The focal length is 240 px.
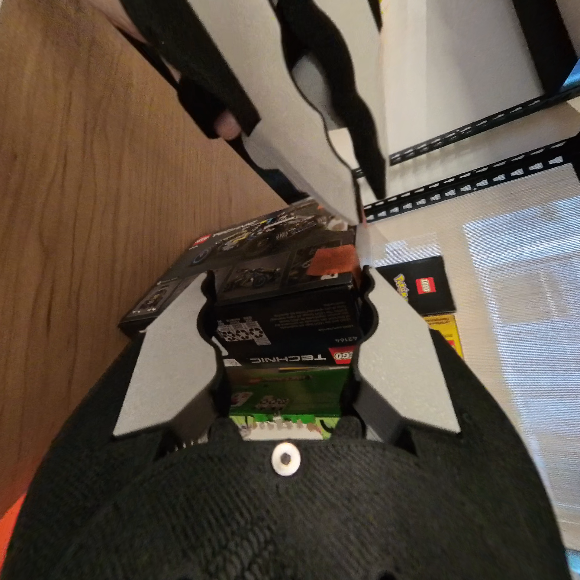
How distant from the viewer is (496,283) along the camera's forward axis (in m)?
0.51

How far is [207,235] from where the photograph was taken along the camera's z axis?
284 mm

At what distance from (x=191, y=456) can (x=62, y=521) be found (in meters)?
0.02

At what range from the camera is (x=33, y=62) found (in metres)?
0.18

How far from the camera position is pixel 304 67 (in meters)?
0.11

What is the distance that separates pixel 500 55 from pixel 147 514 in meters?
0.94

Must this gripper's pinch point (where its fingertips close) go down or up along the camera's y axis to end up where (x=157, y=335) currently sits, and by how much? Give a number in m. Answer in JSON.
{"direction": "down", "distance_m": 0.029}

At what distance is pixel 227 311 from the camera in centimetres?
15.2

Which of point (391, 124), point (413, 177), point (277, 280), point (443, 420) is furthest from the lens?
point (391, 124)

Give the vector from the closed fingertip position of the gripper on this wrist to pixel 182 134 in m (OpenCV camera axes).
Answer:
(-0.133, -0.182, 0.151)

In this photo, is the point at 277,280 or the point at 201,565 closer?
the point at 201,565

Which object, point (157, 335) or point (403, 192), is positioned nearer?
point (157, 335)

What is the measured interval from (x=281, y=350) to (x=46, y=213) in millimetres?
189

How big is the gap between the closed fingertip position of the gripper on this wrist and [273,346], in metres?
0.05

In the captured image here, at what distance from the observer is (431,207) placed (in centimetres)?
58.2

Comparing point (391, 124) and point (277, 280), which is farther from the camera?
point (391, 124)

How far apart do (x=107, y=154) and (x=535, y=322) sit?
72.0cm

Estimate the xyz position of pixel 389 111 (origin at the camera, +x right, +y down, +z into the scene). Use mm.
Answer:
(274, -492, 671)

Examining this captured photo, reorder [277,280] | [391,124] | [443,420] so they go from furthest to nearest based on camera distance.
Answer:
1. [391,124]
2. [277,280]
3. [443,420]

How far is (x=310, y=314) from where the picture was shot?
135 millimetres

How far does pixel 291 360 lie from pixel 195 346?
98 mm

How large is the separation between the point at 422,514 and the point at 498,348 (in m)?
0.62

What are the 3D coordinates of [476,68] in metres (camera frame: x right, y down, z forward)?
(0.447, -0.531, 0.583)

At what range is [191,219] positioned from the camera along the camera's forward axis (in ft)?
0.96

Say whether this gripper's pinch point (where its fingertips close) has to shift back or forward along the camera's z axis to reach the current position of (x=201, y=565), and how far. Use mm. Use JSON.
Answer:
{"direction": "back", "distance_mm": 115}

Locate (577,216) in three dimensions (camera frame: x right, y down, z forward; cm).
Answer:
(54.6, -13.9, 46.2)

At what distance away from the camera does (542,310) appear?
1.561 feet
